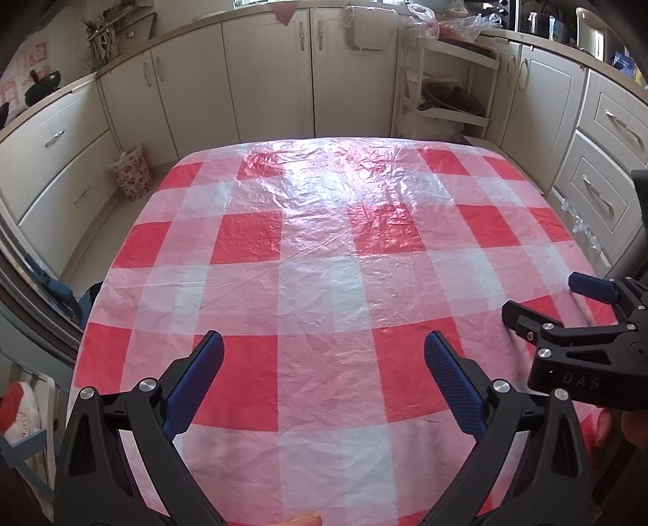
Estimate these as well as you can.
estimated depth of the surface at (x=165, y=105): 846 mm
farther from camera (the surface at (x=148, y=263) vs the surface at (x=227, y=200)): The surface at (x=227, y=200)
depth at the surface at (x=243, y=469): 86 mm
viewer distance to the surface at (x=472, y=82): 762 mm
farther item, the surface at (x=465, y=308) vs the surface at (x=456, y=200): The surface at (x=456, y=200)
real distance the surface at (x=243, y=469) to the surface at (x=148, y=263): 169 mm
